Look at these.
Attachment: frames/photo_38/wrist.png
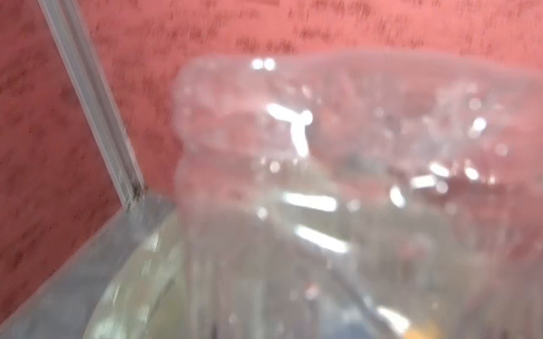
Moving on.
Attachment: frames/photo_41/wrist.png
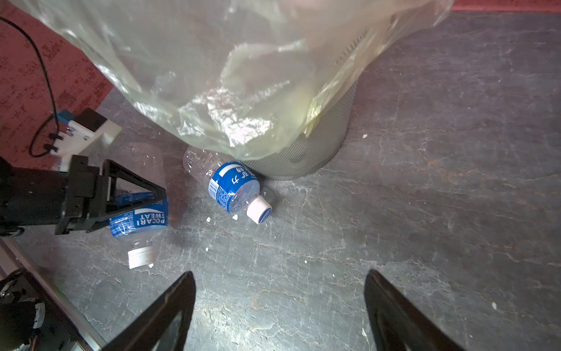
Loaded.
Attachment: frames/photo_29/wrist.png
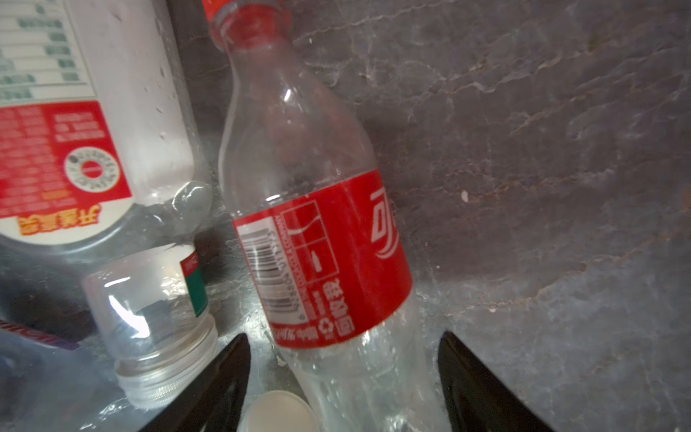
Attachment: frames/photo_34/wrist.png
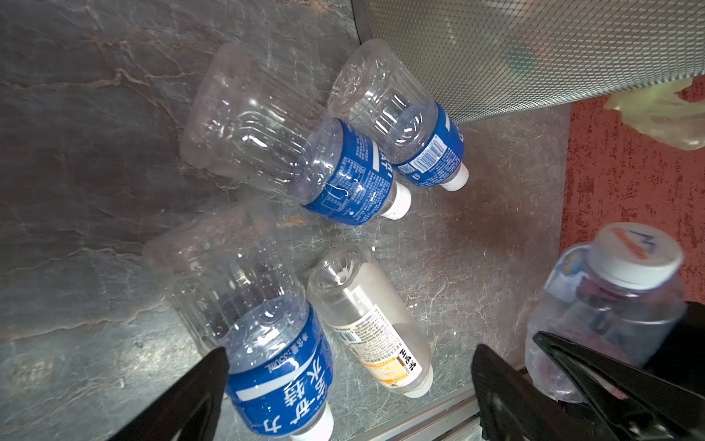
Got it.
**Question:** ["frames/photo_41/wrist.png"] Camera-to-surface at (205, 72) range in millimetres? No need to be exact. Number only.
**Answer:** 99

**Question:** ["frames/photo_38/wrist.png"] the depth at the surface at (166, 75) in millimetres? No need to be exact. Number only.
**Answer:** 673

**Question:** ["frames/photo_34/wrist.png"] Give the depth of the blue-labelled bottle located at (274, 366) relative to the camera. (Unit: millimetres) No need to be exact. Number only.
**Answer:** 127

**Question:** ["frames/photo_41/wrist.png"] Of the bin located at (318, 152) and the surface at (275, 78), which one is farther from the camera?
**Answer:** bin located at (318, 152)

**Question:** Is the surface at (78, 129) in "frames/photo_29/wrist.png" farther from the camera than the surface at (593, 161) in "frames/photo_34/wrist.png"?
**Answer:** Nope

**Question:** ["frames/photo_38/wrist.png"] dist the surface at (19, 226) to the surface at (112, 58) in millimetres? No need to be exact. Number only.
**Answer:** 291

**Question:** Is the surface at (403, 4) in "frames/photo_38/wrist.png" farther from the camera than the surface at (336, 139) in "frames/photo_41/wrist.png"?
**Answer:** Yep

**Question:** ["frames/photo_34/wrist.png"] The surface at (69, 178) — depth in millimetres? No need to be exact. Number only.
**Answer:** 126

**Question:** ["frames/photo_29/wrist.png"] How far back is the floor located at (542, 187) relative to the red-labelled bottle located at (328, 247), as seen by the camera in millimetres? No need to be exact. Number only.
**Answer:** 60

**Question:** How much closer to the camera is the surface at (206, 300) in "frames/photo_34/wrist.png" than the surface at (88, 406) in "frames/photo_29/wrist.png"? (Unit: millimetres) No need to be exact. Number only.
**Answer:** 30

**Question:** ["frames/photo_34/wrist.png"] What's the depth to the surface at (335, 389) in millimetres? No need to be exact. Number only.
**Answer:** 228

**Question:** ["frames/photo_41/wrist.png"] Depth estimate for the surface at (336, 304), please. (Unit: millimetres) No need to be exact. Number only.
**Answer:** 245

